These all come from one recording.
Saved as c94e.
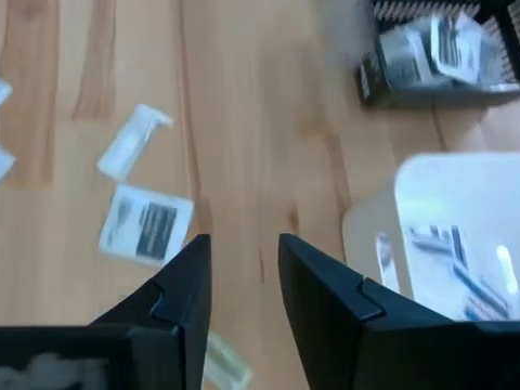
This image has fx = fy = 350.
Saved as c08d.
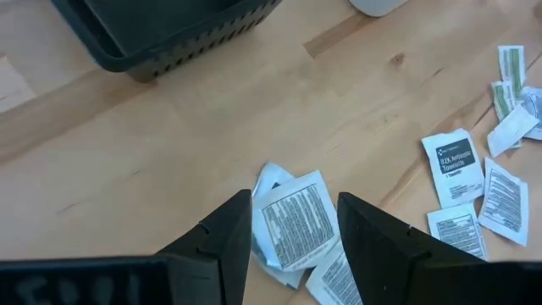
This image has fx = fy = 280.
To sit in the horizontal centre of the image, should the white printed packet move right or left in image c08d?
left
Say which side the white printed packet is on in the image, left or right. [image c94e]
left
